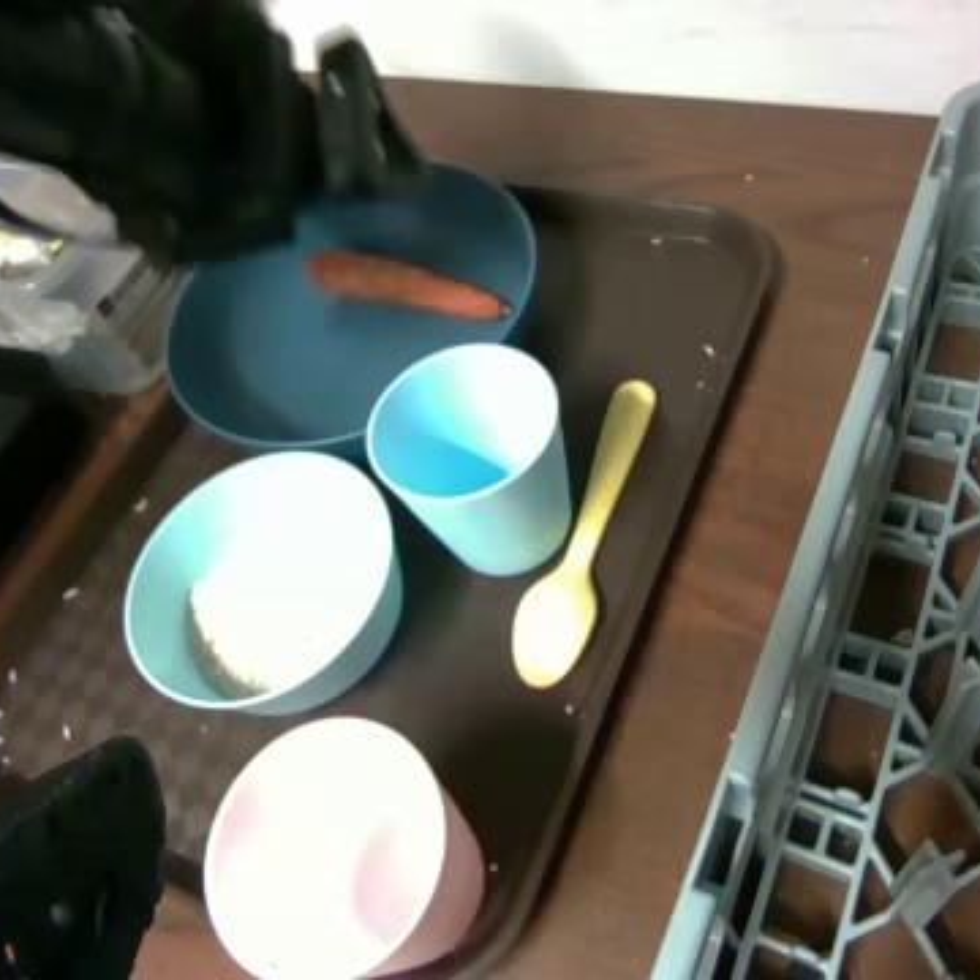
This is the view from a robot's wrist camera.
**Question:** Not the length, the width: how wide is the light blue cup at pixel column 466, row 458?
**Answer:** 0.096 m.

